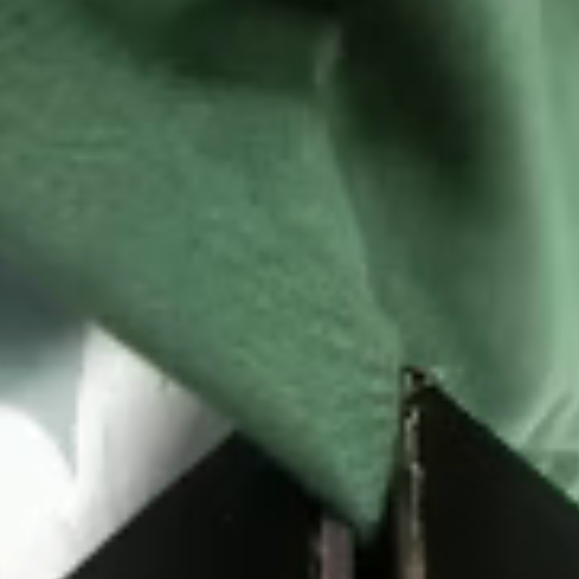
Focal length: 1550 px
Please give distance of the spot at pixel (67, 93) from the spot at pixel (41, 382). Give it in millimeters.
42 mm.
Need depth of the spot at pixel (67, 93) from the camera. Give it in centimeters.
14.5 cm.
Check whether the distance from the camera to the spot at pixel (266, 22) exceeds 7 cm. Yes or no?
Yes.
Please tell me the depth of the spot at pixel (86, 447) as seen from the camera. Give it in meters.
0.185 m.
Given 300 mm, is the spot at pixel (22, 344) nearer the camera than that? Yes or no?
Yes.
